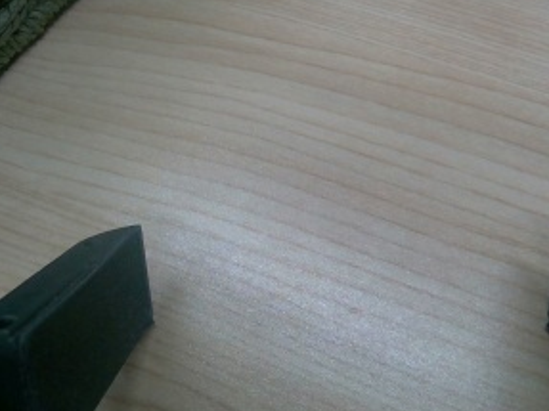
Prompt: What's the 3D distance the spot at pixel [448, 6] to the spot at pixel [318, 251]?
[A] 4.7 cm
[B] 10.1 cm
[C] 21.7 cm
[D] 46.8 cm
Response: B

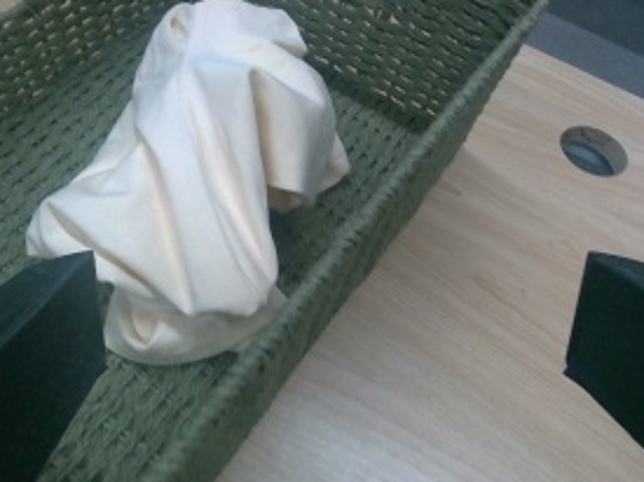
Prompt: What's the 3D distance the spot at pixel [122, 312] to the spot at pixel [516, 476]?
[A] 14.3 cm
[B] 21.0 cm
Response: B

